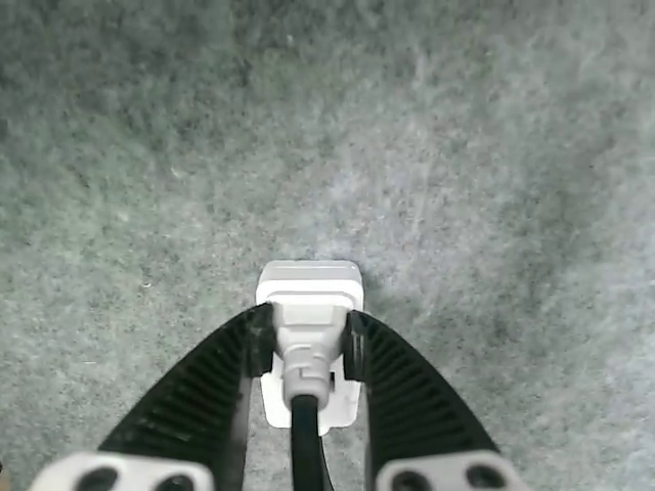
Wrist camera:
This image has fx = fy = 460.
Find the distance between the white outlet socket at pixel (309, 281) and the camera. (Unit: metres) A rough figure will do.
=> Approximately 0.13 m.
Guess how far the white two-prong plug at pixel (305, 353) is from the lens. (Unit: metres) A rough figure will do.
=> Close to 0.12 m.
Please tell me the depth of the point at (200, 370) as seen from the camera. (Unit: metres) A rough figure will do.
=> Estimated at 0.10 m.
